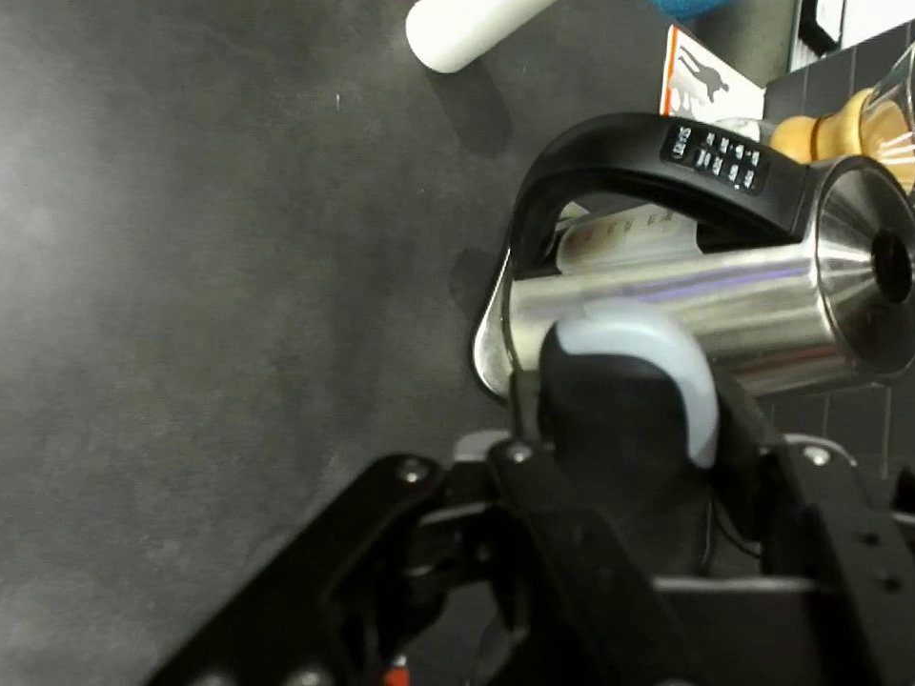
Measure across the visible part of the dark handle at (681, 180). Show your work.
True size ≈ 15.0 cm
Endpoints: (516, 202), (801, 165)
Apparent size = √((801 - 516)² + (202 - 165)²) = 287 px
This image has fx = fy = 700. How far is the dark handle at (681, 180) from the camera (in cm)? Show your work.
Distance from the camera = focal length × true size / apparent size = 700 × 15.0 / 287 = 36.6 cm
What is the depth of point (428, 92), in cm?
48.8
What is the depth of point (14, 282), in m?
0.339
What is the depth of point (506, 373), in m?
0.483
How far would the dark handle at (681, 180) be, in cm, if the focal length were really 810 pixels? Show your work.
Distance from the camera = focal length × true size / apparent size = 810 × 15.0 / 287 = 42.3 cm
